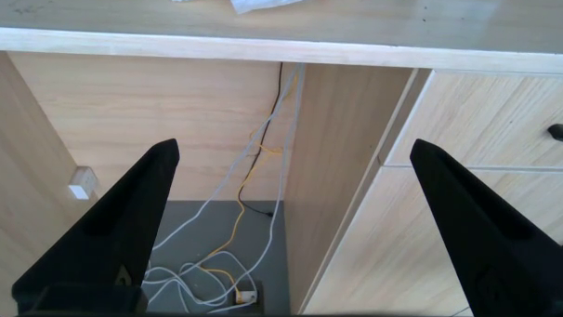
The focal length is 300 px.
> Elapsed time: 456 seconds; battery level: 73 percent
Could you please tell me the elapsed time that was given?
456 seconds
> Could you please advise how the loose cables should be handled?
Gently, without yanking or snagging them.
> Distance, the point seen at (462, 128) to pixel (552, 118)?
Close to 0.097 meters.
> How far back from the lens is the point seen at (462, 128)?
About 0.352 meters from the camera.
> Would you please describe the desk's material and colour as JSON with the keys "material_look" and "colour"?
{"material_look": "wood grain", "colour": "light brown"}
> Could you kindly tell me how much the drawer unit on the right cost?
I'm afraid the photo can't tell me what the drawer unit cost.
